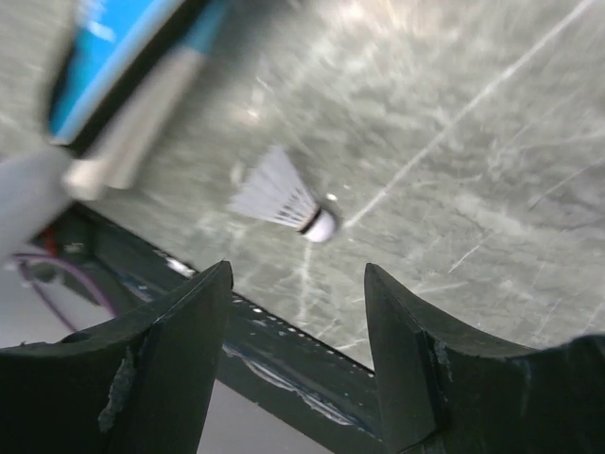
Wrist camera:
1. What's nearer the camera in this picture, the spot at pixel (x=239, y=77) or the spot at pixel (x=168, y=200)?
The spot at pixel (x=239, y=77).
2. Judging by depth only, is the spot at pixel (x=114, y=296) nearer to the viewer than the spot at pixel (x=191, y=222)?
Nope.
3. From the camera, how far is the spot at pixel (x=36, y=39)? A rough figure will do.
36 cm.
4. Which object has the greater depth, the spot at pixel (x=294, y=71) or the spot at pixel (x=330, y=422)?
The spot at pixel (x=330, y=422).
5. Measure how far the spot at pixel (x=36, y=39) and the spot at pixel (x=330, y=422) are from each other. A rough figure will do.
48 cm.
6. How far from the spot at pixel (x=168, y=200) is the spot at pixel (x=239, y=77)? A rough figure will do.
14 cm.
